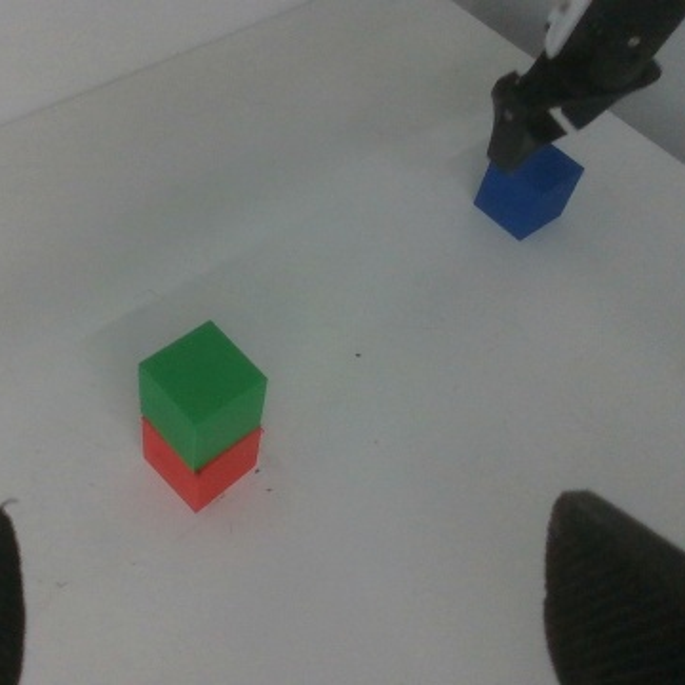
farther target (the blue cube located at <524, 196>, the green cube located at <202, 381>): blue cube
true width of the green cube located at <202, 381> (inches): 2.6
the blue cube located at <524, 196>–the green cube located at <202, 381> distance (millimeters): 333
